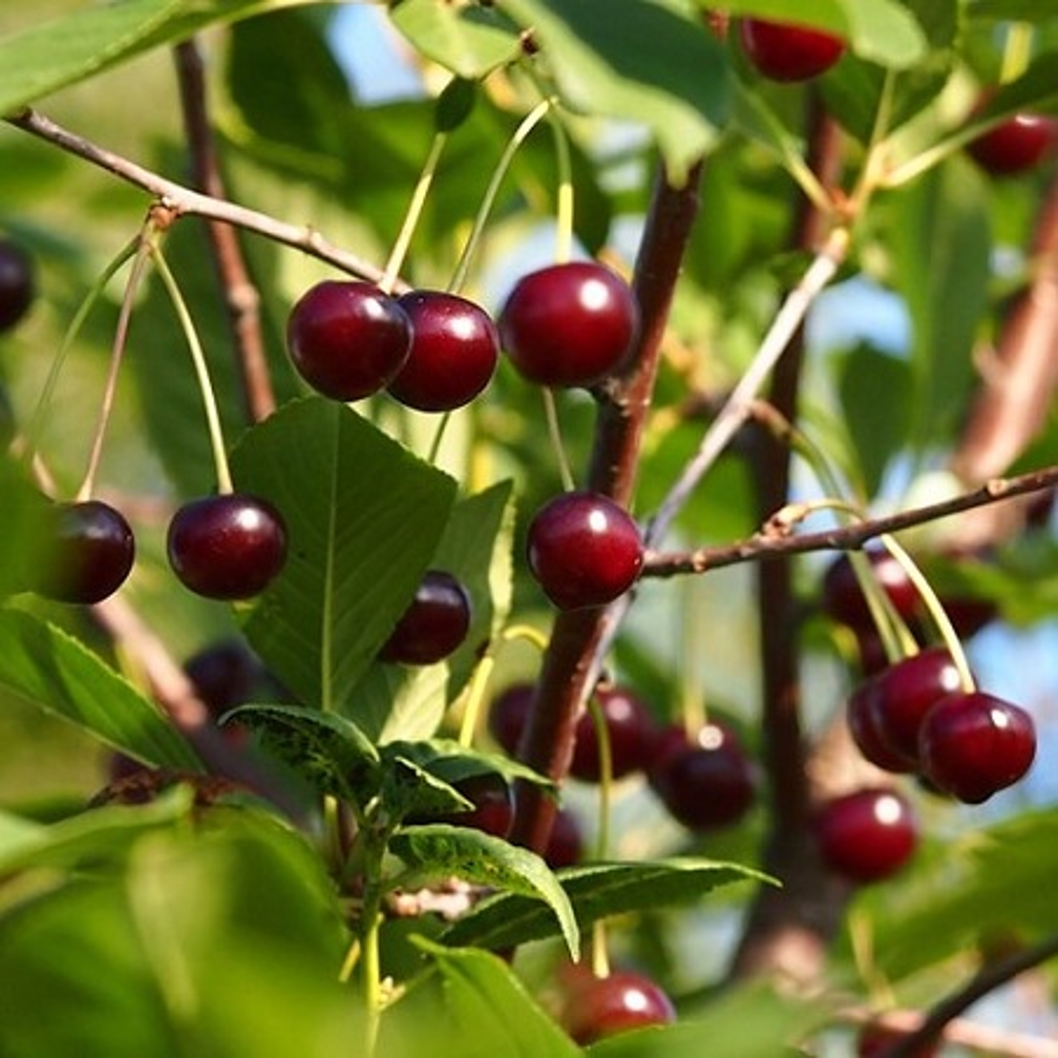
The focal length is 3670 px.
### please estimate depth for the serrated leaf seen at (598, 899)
~52.4 cm

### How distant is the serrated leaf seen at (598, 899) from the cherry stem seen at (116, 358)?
~10.7 cm

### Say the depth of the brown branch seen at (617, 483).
~57.1 cm

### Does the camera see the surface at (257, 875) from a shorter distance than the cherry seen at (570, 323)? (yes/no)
yes

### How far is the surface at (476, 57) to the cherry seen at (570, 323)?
~6.0 cm

